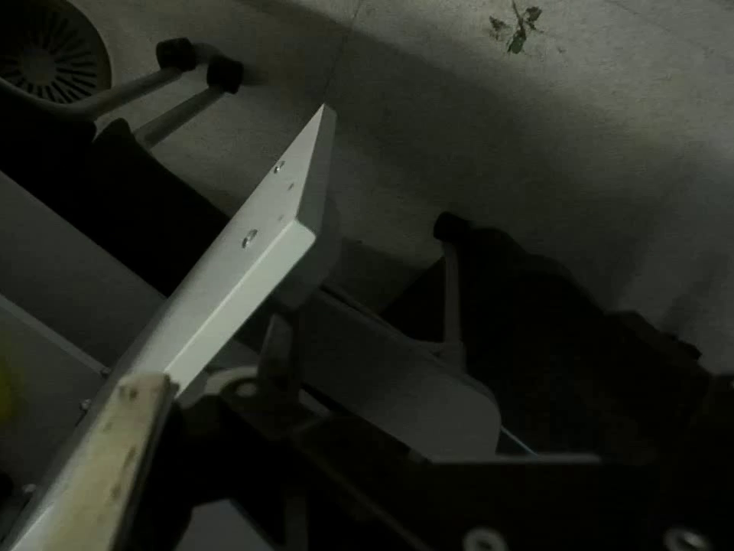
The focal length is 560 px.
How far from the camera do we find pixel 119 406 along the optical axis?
110mm

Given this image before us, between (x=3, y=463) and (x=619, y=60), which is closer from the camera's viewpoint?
(x=3, y=463)

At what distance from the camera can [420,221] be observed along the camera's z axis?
995 mm

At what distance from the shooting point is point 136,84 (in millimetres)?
698

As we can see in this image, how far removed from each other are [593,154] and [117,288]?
2.578 feet

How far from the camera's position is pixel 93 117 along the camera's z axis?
53.9cm

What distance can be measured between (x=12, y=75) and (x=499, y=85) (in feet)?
2.59

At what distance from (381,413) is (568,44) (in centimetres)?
75.0

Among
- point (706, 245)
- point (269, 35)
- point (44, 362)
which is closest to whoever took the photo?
point (44, 362)

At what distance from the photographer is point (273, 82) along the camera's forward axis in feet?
2.95

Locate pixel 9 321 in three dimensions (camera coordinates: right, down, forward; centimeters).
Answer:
(-23.1, 2.9, 35.7)

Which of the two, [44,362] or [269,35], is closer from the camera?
[44,362]

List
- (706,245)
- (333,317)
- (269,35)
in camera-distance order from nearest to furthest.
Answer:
(333,317), (269,35), (706,245)

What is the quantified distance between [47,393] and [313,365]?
0.20 metres

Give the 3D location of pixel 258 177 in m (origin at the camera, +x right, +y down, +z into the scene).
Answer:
(-0.189, -0.169, 0.965)

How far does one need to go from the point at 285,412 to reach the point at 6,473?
409mm

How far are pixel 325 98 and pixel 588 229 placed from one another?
20.06 inches

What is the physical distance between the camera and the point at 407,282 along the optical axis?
1.04 metres

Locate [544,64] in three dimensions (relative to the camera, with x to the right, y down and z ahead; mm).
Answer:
(276, -330, 886)

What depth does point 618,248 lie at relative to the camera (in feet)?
3.32

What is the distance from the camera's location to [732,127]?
92.2 cm

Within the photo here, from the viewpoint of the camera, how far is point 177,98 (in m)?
0.91

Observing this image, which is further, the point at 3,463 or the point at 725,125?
the point at 725,125
